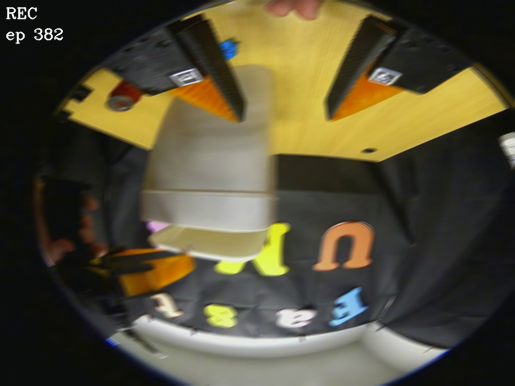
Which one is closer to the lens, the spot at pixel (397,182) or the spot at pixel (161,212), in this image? the spot at pixel (161,212)
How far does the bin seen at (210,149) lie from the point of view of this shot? 177 mm
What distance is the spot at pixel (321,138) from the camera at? 482 mm
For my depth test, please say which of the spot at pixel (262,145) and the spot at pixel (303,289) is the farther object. the spot at pixel (303,289)
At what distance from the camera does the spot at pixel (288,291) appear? 746 mm
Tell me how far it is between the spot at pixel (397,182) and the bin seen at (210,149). 888 mm
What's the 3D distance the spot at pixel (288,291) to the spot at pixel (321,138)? 823 mm
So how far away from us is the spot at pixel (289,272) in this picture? 742 mm
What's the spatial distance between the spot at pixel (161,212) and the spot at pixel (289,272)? 744 mm
